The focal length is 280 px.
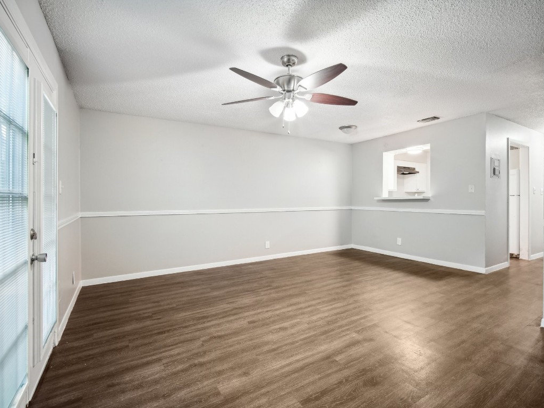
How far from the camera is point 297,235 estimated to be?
5.34 metres

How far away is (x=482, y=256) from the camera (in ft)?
12.8

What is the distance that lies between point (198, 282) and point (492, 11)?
380 centimetres

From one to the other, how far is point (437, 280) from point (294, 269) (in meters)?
1.96

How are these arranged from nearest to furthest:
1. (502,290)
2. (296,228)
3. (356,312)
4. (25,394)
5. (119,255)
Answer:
(25,394), (356,312), (502,290), (119,255), (296,228)

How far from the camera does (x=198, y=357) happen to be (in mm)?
1920

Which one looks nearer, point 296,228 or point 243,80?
point 243,80

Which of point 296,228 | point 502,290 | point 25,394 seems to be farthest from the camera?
point 296,228

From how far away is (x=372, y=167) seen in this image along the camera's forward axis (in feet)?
18.4

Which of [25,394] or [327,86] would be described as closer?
[25,394]

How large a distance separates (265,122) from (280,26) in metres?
2.42

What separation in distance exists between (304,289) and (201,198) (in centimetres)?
217

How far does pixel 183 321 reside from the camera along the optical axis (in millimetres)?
2491

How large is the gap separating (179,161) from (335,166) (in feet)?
10.5

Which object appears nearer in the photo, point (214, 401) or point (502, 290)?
point (214, 401)

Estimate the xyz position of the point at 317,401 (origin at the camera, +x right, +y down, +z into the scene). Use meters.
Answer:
(0.24, 1.06, 1.48)

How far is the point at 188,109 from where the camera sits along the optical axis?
3.68 meters

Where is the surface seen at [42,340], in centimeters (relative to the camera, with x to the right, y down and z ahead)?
(-137, 81, 167)

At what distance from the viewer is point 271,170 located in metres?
5.06

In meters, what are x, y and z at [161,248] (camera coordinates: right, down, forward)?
(-1.62, 0.66, 4.10)

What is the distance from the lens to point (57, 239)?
2.13 metres

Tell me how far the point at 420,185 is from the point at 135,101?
6957 millimetres

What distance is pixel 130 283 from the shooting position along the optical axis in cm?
363
